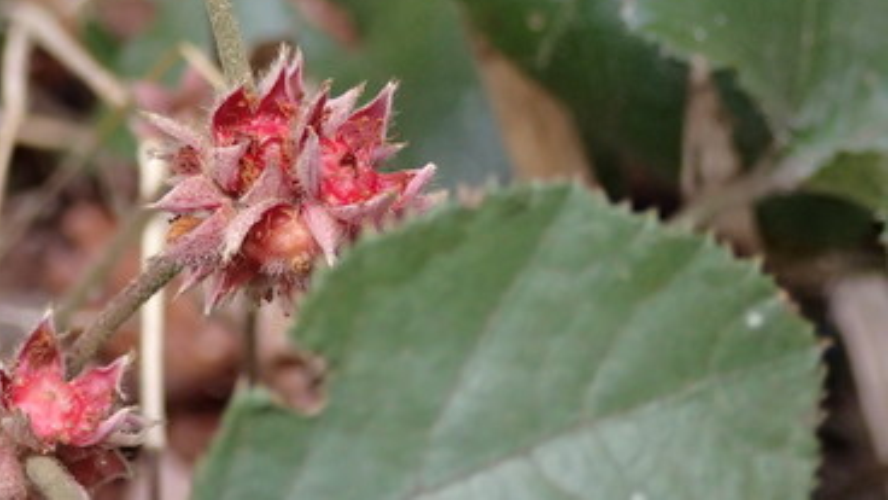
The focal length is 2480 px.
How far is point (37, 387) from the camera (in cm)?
23.6
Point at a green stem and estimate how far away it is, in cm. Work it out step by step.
Position in the image: (121, 310)
Opposite edges: (68, 368), (170, 259)
Apparent span = √((170 - 68)² + (368 - 259)²) = 149 px
Actual span ≈ 1.4 cm
Distance from the camera = focal length × actual span / apparent span = 2480 × 1.4 / 149 = 23.3 cm
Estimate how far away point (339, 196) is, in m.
0.225
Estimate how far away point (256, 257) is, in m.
0.224
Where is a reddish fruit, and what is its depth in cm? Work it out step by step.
Position in the image: (281, 184)
Opposite edges: (167, 250), (387, 126)
Apparent span = √((387 - 167)² + (250 - 126)²) = 253 px
Actual span ≈ 2.3 cm
Distance from the camera = focal length × actual span / apparent span = 2480 × 2.3 / 253 = 22.5 cm
